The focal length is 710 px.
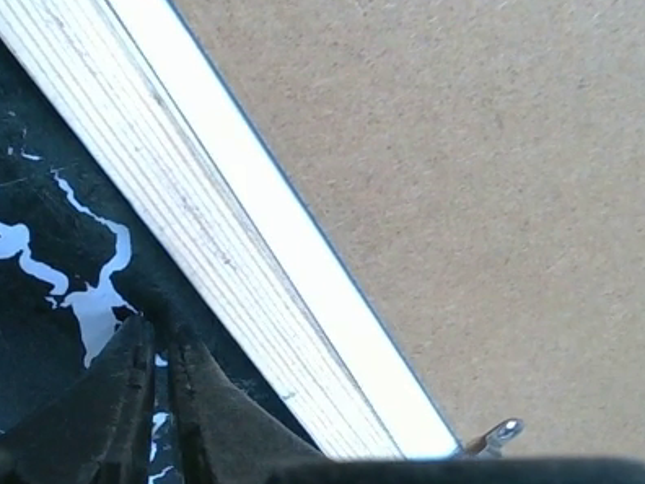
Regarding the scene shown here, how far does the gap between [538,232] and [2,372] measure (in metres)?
0.12

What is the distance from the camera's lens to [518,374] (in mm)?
196

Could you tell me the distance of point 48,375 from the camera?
0.14 meters

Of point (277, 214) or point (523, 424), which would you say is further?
point (523, 424)

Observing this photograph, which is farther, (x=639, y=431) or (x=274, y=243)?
(x=639, y=431)

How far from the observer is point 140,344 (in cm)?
12.7

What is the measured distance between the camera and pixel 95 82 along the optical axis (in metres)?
0.12

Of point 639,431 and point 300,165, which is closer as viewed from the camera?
point 300,165

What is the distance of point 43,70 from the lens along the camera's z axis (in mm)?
114

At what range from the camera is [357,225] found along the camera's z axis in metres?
0.16

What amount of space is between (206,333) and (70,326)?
3.0 cm

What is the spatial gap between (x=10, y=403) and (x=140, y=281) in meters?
0.04

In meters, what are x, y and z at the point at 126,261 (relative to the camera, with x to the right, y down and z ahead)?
(-0.040, 0.004, 0.138)

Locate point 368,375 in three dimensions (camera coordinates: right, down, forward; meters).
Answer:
(0.010, 0.032, 0.174)

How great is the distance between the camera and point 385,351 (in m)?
0.17

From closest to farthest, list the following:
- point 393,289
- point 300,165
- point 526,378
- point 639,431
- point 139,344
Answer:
point 139,344 → point 300,165 → point 393,289 → point 526,378 → point 639,431

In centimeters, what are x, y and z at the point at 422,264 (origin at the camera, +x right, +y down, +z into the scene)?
(2.2, 0.5, 16.8)

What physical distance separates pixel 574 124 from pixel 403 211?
4.2 cm

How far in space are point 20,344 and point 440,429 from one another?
0.11m

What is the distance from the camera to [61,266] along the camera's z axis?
0.13 m

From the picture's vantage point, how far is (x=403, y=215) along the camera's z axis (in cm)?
16.0

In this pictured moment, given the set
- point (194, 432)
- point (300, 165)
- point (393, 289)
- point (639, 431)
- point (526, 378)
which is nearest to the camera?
point (194, 432)
